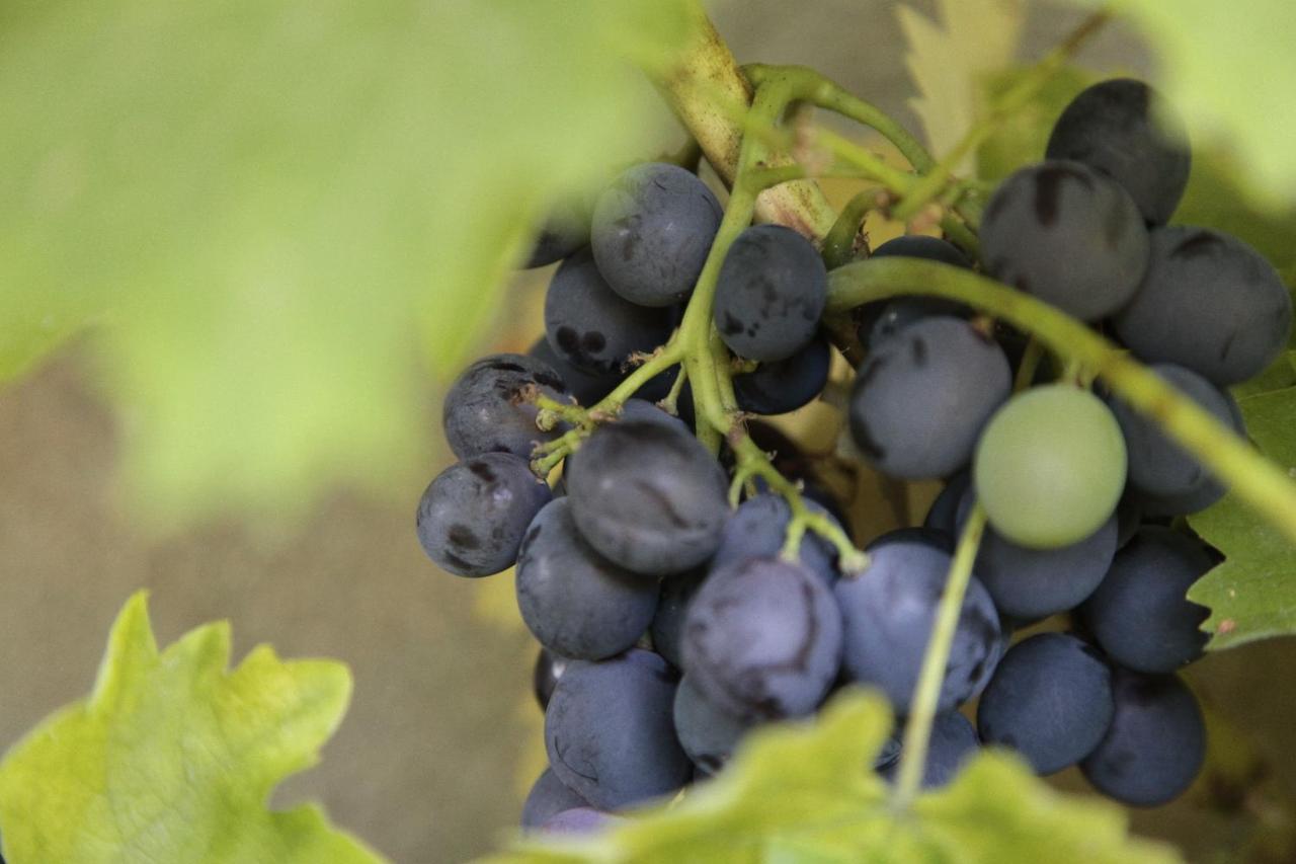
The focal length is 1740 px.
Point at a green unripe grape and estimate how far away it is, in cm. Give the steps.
Pixel: (1050, 466)
Edge pixels: (1021, 544), (1079, 389)
Span in pixels = √((1079 - 1021)² + (544 - 389)²) = 165 px
Actual span ≈ 1.5 cm
Depth = focal length × actual span / span in pixels = 1740 × 1.5 / 165 = 15.8 cm
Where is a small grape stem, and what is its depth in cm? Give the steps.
Pixel: (936, 663)
Edge pixels: (899, 808), (977, 504)
Span in pixels = √((977 - 899)² + (808 - 504)²) = 314 px
Actual span ≈ 2.7 cm
Depth = focal length × actual span / span in pixels = 1740 × 2.7 / 314 = 15.0 cm
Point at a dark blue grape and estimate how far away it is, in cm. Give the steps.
Pixel: (1208, 306)
Edge pixels: (1143, 282), (1287, 336)
Span in pixels = √((1287 - 1143)² + (336 - 282)²) = 154 px
Actual span ≈ 1.5 cm
Depth = focal length × actual span / span in pixels = 1740 × 1.5 / 154 = 16.9 cm
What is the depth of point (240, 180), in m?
0.126
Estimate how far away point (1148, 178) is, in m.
0.177
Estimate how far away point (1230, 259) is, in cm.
17.0
